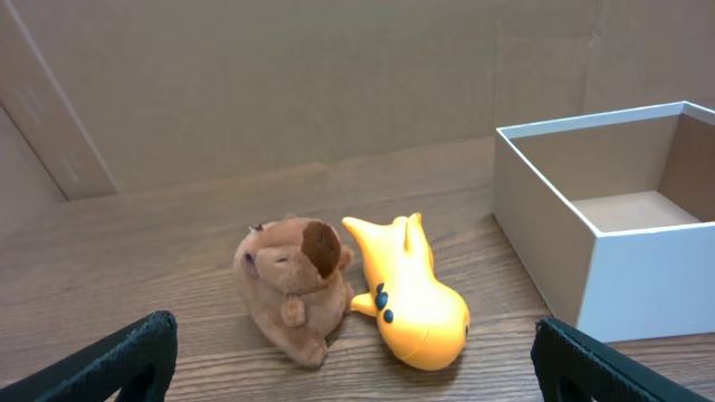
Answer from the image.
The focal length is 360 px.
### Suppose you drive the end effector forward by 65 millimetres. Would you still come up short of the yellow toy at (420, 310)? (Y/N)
Y

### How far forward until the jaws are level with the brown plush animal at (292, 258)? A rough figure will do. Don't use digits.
One hundred thirty-five millimetres

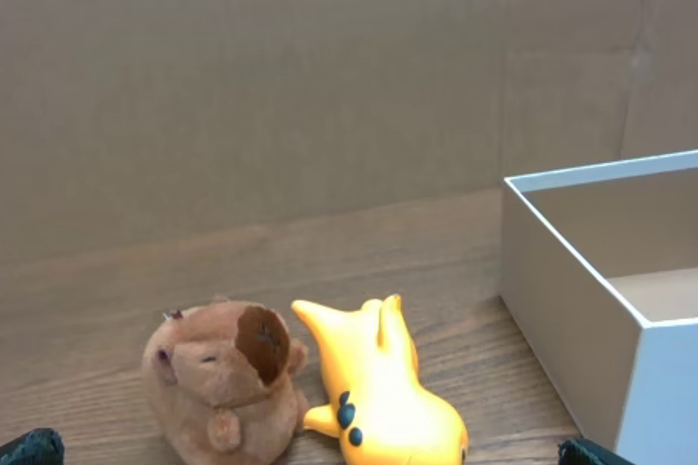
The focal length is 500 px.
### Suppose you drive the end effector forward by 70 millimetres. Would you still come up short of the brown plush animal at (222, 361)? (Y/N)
Y

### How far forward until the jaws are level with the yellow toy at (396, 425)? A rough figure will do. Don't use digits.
One hundred thirteen millimetres

